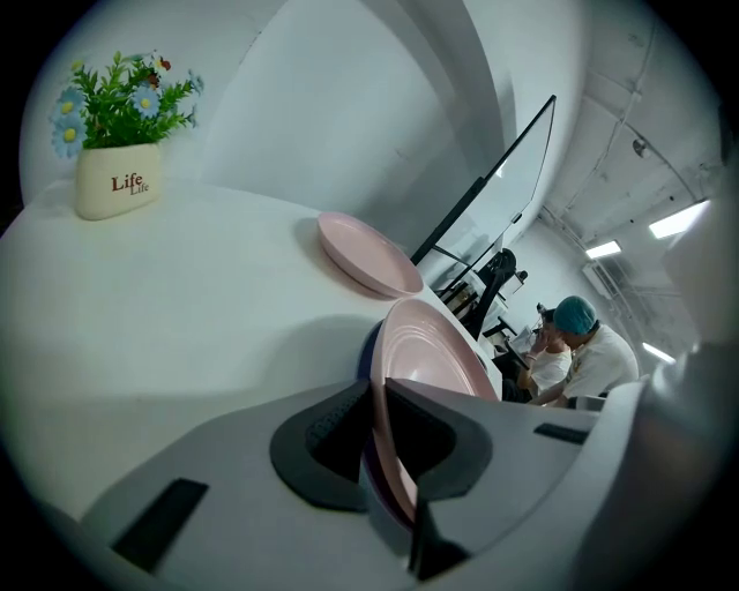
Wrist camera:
How much distance lies between point (243, 184) and the plate seen at (431, 353), point to point?
=> I get 60.5 cm.
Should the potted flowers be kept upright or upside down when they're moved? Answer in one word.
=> Upright
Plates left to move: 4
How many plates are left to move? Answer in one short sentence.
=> There are 4 plates left to move.
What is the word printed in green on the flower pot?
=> It says "Life", but not in green.
How do point (477, 287) and point (350, 188) compare, which is closer to the camera?
=> Point (350, 188) is nearer the lens.
For point (243, 184) and point (255, 264), which is farther from the camera?
=> Point (243, 184) is deeper.
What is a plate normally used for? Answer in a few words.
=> Serving or holding food
